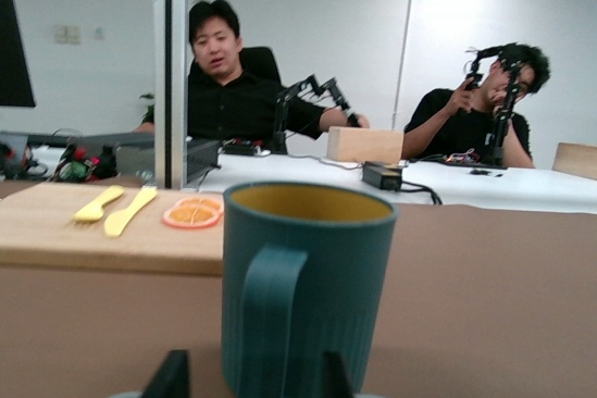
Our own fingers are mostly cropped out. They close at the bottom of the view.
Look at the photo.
Q: Give me the depth of the cutting board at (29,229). A rough figure will do. Tell me briefly.
A: The cutting board sits about 371 mm away.
Q: Would the gripper have to move left or right to meet the cup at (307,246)? Tell me briefly.
A: Right.
Q: How do I reposition the tool tip sideways and up or down so it's aimed at the cutting board? A rough figure will do. Answer in a sentence.
A: Move 212 mm left and 43 mm up to align with the cutting board.
Q: how much up/down does the arm need to go, in the tool frame, to face the cup straight on
A rough figure will do. Tell me briefly.
A: A correction of 56 mm up.
